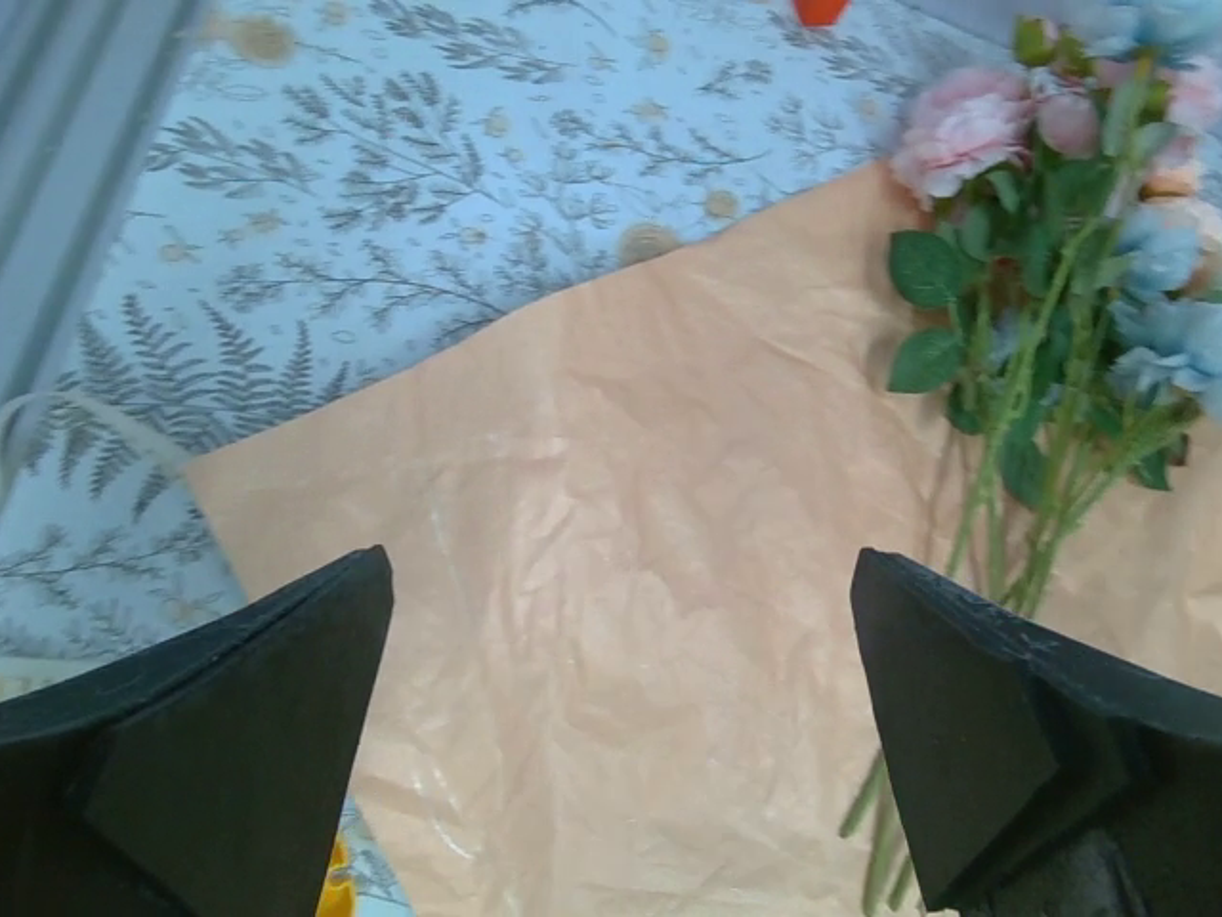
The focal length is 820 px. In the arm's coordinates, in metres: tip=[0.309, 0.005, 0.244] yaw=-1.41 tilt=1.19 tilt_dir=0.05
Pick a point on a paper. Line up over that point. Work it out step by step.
Paper: pixel (627, 476)
Going straight down, the gripper lands at: (485, 657)
Gap right in the image ≈ 0.060 m
Gap up in the image ≈ 0.083 m
Image right, in the arm's axes = (cos(yaw), sin(yaw)) = (cos(-1.41), sin(-1.41)) = (0.160, -0.987)
Image up, in the arm's axes = (-sin(yaw), cos(yaw)) = (0.987, 0.160)
Move = gap right × image right + gap up × image up = 0.060 × (0.160, -0.987) + 0.083 × (0.987, 0.160) = (0.092, -0.046) m
New position = tip + move = (0.309, 0.005) + (0.092, -0.046) = (0.401, -0.041) m
Distance to move = √(0.092² + (-0.046)²) = 0.103 m
Lined up before the move (within 0.02 m)? 0.103 ≥ 0.02, so no
